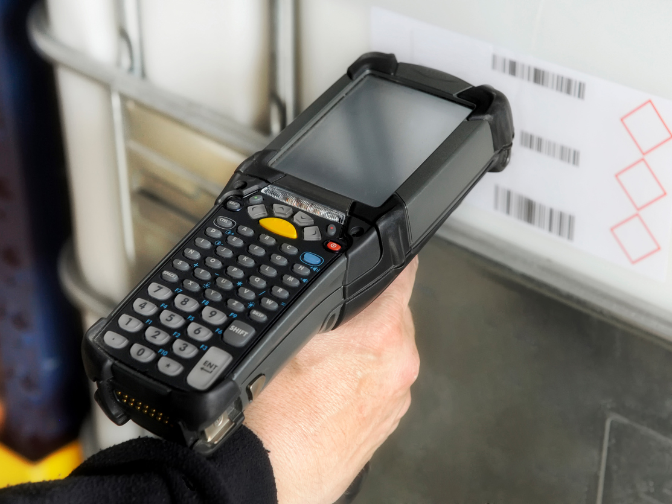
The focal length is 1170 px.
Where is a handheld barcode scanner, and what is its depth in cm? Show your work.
Location: (295, 246)
Edges: (110, 416), (486, 86)
Size in the image = √((486 − 110)² + (416 − 86)²) = 500 px
Actual size ≈ 19.4 cm
Distance from the camera = focal length × actual size / size in the image = 1170 × 19.4 / 500 = 45.4 cm
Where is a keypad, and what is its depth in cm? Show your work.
Location: (218, 293)
Edges: (133, 363), (311, 215)
Size in the image = √((311 − 133)² + (363 − 215)²) = 231 px
Actual size ≈ 8.8 cm
Distance from the camera = focal length × actual size / size in the image = 1170 × 8.8 / 231 = 44.6 cm
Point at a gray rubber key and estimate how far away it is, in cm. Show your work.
Location: (209, 368)
Edges: (192, 387), (224, 352)
Size in the image = √((224 − 192)² + (387 − 352)²) = 47 px
Actual size ≈ 1.7 cm
Distance from the camera = focal length × actual size / size in the image = 1170 × 1.7 / 47 = 42.3 cm
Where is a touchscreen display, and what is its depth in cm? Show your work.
Location: (372, 140)
Edges: (280, 171), (462, 105)
Size in the image = √((462 − 280)² + (171 − 105)²) = 194 px
Actual size ≈ 8.0 cm
Distance from the camera = focal length × actual size / size in the image = 1170 × 8.0 / 194 = 48.2 cm
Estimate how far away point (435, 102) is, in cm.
48.4
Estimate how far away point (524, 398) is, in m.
0.532
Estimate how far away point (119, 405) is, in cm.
43.4
